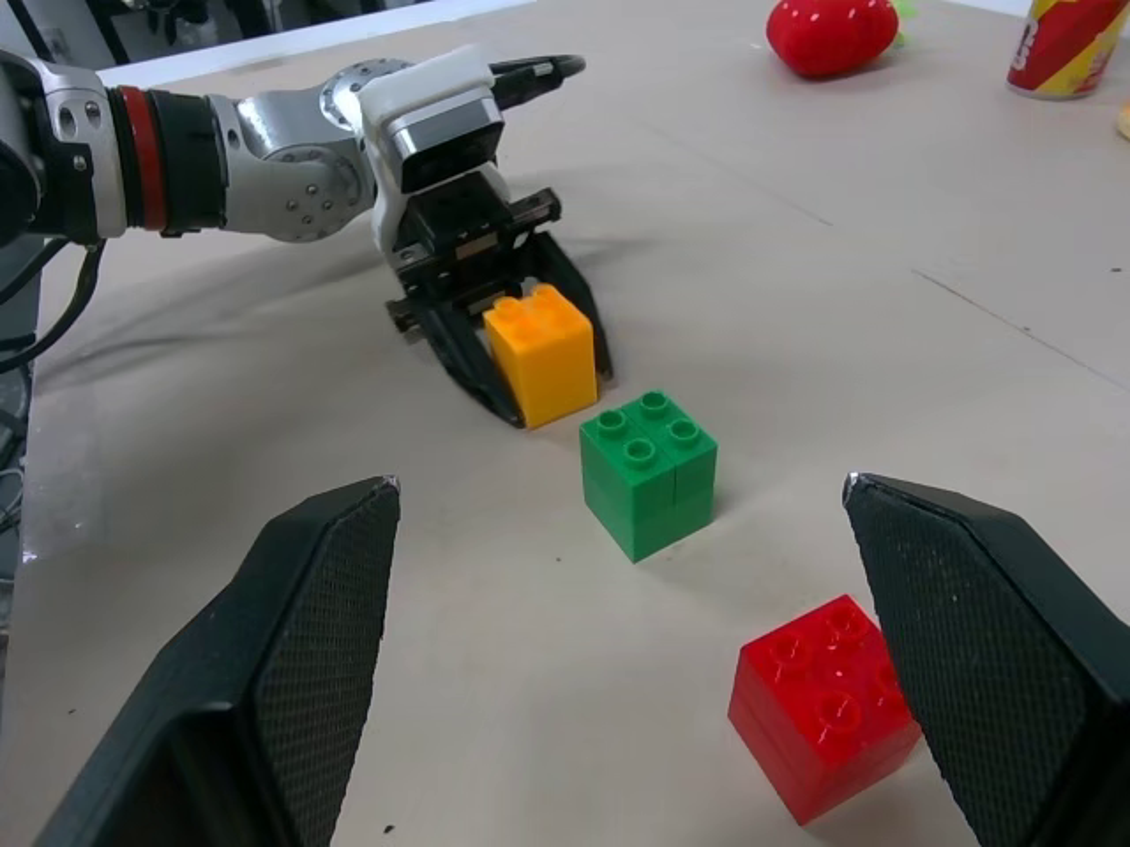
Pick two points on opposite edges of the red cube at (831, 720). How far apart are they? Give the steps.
Actual span ≈ 4.3 cm
Edges: (777, 628), (870, 786)
Apparent span = √((870 − 777)² + (786 − 628)²) = 183 px
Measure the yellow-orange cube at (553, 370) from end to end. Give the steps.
Actual span ≈ 4.7 cm
Edges: (526, 299), (570, 412)
Apparent span = √((570 − 526)² + (412 − 299)²) = 121 px
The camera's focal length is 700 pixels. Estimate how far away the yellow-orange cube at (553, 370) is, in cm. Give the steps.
Distance from the camera = focal length × actual span ÷ apparent span = 700 × 4.7 ÷ 121 = 27.2 cm
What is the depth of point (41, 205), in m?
0.26
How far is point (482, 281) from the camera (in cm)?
30.1
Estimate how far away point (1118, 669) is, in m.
0.06
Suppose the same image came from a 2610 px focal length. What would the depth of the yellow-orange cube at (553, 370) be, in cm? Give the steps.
Distance from the camera = focal length × actual span ÷ apparent span = 2610 × 4.7 ÷ 121 = 101.4 cm
